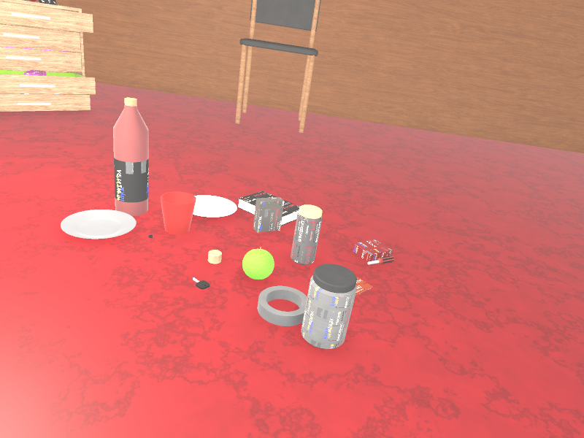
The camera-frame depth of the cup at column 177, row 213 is 1.073 m.
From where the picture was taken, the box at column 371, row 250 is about 1.124 m away.
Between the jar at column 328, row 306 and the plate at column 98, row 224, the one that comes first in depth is the jar.
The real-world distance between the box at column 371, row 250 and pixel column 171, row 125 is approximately 1.478 m.
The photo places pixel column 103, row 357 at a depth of 0.685 m.
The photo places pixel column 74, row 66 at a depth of 2.149 m.
